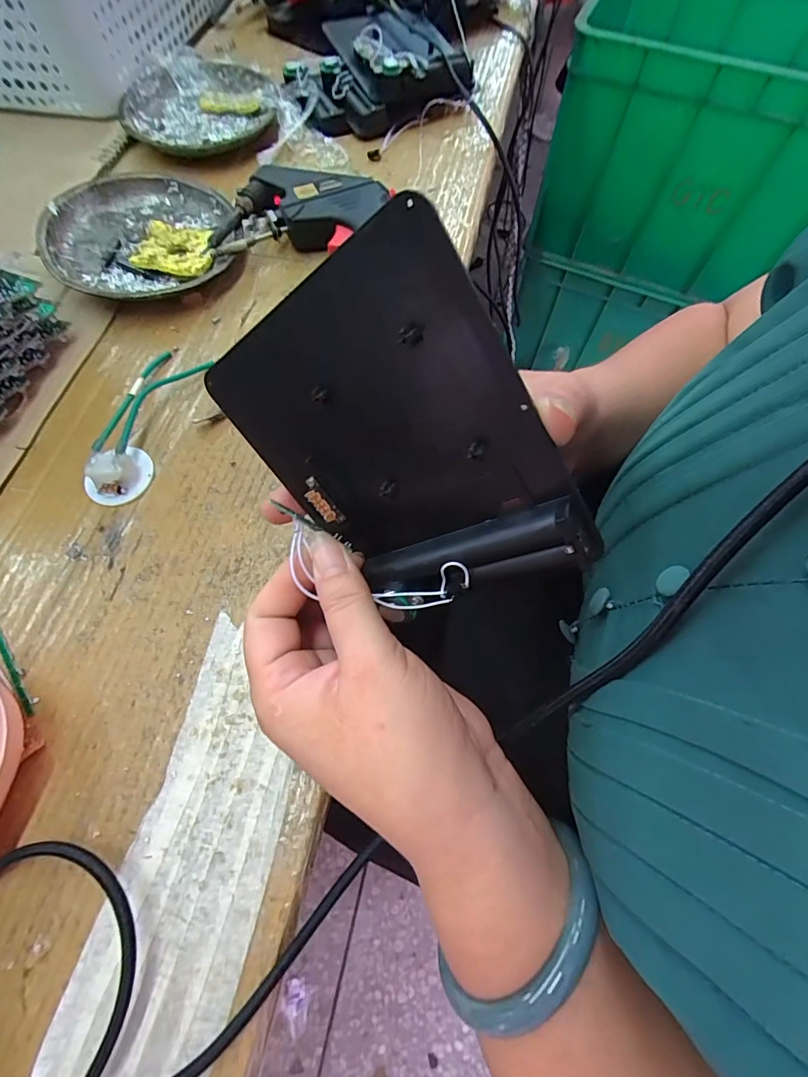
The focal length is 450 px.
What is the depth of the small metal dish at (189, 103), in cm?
42.3
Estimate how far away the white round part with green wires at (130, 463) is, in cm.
30.0
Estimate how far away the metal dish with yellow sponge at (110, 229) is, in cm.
35.7
